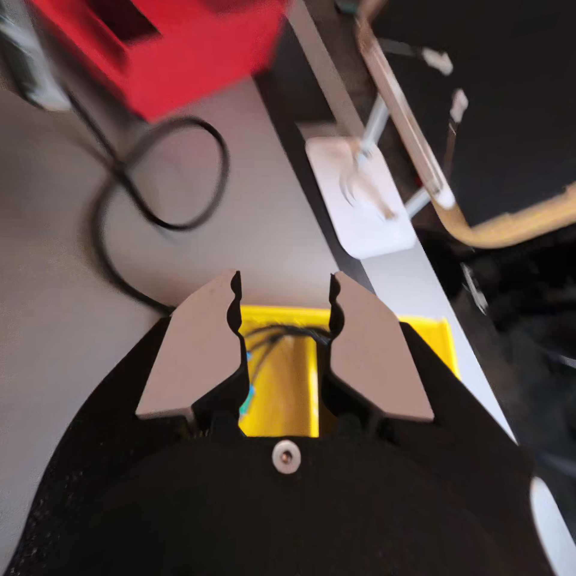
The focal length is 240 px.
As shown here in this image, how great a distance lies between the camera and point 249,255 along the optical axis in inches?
13.91

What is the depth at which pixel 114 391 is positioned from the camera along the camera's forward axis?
6.5cm

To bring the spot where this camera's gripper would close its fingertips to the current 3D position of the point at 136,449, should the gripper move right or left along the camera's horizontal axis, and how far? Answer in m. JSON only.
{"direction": "left", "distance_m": 0.033}

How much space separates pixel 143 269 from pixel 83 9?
0.41m

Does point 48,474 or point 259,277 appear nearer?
point 48,474

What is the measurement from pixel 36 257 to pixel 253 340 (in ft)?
0.87

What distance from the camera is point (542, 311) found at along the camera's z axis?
1.43 metres

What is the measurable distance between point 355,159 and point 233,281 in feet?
1.47

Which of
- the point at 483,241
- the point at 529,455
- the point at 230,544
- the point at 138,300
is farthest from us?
the point at 529,455

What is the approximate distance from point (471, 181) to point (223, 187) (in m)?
0.31

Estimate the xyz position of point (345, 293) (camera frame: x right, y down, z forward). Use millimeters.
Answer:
(26, 2, 108)

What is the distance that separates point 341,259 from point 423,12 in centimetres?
29.2

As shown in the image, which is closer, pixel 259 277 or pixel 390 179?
pixel 259 277

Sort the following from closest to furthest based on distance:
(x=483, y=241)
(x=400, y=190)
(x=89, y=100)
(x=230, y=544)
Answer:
(x=230, y=544) → (x=483, y=241) → (x=89, y=100) → (x=400, y=190)

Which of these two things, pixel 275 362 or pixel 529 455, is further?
pixel 529 455

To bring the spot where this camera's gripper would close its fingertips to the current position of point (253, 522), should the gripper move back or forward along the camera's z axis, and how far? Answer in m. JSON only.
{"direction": "back", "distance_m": 0.103}

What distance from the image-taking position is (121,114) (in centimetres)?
34.5

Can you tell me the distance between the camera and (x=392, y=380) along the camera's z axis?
0.07 m

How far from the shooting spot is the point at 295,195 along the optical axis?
0.40m

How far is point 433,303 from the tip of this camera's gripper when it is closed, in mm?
397

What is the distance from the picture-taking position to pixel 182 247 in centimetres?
32.7

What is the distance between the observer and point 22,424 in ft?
0.78

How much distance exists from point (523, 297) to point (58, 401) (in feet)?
7.51

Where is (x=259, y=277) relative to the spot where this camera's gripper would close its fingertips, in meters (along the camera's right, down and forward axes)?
(-0.040, -0.007, 0.206)

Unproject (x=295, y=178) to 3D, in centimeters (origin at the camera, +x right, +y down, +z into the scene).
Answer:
(1.3, -18.8, 41.3)

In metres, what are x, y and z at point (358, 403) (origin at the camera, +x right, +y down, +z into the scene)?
(0.019, 0.032, 0.066)

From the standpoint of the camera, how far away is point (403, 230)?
454 mm
